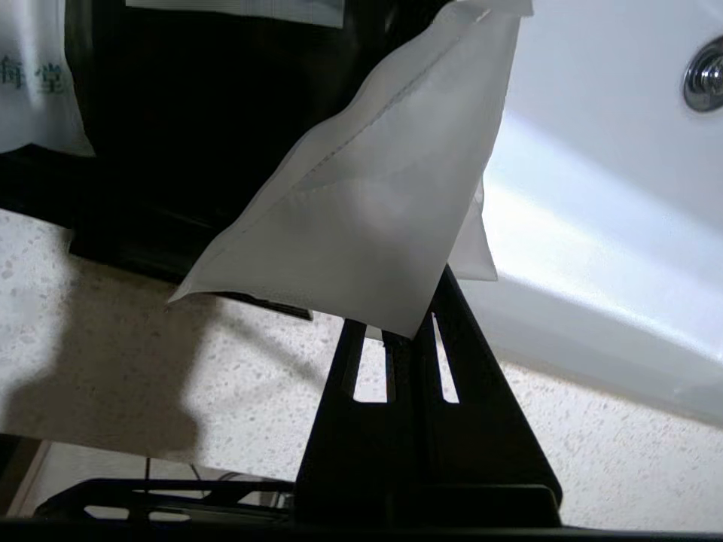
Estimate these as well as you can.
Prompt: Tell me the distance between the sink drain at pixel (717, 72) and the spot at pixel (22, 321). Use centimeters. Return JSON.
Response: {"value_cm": 50}

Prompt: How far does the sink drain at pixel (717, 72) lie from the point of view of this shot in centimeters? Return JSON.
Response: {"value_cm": 39}

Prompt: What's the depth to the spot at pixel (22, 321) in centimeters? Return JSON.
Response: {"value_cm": 22}

